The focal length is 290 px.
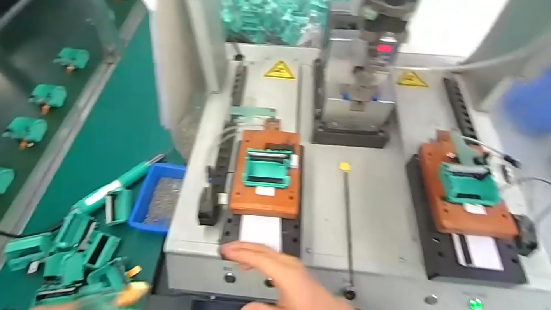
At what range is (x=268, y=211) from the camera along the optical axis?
0.432 m

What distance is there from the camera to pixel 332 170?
0.576 meters

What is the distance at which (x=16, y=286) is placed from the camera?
0.545 meters

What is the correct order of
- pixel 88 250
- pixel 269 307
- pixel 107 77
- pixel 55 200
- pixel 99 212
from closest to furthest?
pixel 269 307 → pixel 88 250 → pixel 99 212 → pixel 55 200 → pixel 107 77

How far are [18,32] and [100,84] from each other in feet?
1.640

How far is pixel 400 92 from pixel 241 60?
0.395 meters

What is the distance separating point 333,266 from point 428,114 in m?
0.406

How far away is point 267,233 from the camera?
0.429 metres

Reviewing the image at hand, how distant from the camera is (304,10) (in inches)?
40.89

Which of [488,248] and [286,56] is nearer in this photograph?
[488,248]

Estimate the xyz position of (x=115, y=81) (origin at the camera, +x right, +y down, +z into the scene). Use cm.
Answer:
(-49.2, -22.8, 88.3)

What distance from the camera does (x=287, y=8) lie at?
0.989 metres

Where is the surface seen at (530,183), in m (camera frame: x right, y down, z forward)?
(0.399, 0.045, 0.472)

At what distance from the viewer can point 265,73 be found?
2.296ft

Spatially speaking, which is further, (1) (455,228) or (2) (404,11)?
(1) (455,228)

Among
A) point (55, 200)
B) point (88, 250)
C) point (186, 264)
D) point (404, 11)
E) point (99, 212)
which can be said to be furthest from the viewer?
point (55, 200)

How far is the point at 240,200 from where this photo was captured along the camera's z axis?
0.438m

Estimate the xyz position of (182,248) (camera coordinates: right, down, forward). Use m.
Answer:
(-0.158, 0.159, 0.497)

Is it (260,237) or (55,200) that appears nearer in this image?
(260,237)

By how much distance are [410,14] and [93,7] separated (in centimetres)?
83.8

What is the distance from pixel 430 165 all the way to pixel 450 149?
0.041 meters

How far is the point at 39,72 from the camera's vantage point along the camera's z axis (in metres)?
1.011

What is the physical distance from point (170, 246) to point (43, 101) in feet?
2.064
